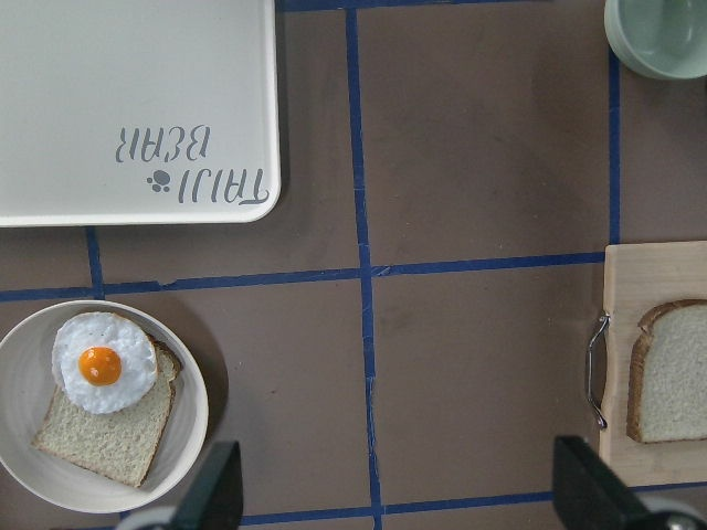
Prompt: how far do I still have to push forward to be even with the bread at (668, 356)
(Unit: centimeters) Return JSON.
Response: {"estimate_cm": 31}

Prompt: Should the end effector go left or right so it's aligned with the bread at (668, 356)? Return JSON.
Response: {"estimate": "right"}

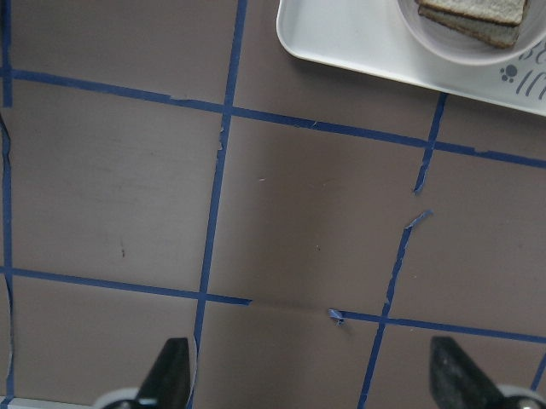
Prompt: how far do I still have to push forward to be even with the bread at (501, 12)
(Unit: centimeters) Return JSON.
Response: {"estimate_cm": 27}

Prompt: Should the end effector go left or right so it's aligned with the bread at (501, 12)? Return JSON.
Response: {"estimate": "right"}

